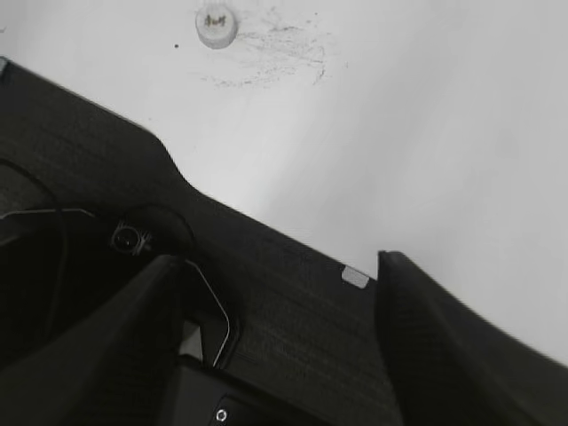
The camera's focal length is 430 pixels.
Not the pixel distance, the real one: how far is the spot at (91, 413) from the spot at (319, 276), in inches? 34.6 in
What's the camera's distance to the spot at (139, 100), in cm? 32.5 cm
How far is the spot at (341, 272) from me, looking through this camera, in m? 0.926 m
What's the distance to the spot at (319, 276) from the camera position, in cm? 92.7 cm
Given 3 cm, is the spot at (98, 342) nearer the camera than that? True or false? false
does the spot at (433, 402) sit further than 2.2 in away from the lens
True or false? true
